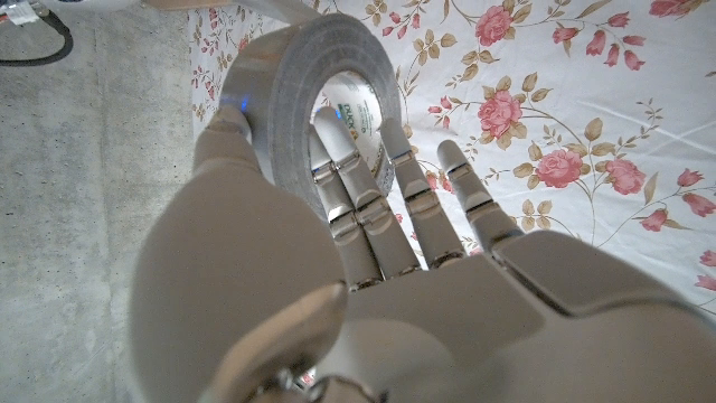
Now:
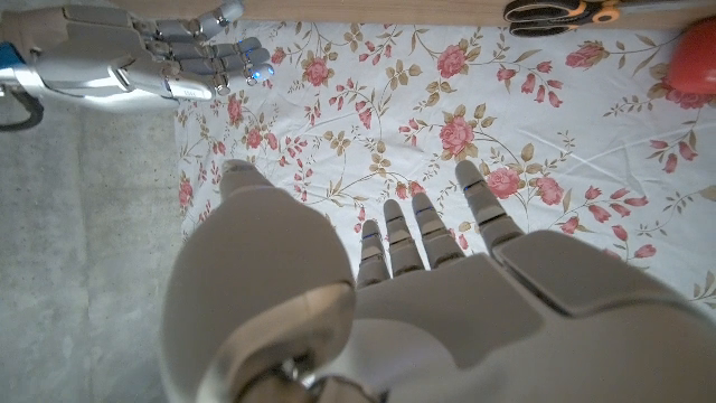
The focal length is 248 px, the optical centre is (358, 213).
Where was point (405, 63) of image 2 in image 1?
[436, 33]
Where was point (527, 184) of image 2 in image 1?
[593, 168]
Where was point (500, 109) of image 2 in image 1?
[557, 77]
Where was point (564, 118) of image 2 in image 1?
[647, 83]
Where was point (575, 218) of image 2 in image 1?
[662, 211]
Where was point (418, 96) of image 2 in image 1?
[452, 70]
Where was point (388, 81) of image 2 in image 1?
[416, 55]
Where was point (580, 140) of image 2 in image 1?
[670, 110]
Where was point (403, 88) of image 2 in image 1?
[433, 63]
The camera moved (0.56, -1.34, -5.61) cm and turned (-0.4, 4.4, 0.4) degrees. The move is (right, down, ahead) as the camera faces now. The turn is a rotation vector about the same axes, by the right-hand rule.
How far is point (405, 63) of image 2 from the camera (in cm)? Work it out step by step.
Same point in image 1: (436, 33)
Lens distortion: small, but non-square pixels can throw off triangulation
Depth ≈ 46.1 cm
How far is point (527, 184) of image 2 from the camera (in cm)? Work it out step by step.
Same point in image 1: (593, 168)
Lens distortion: small
With the camera's turn undone = (593, 168) rotated by (0.4, -4.4, -0.4) degrees = (559, 168)
Parallax in x = 559 - 527 = 32 px
Pixels from centre = 559 - 358 = 201 px
Depth = (focal length * move right - pixels from centre * move ahead) / parallax = (248 * 0.56 - 201 * (-5.61)) / 32 = (138.88 - (-1127.61)) / 32 = 1266.49 / 32 = 39.6 cm
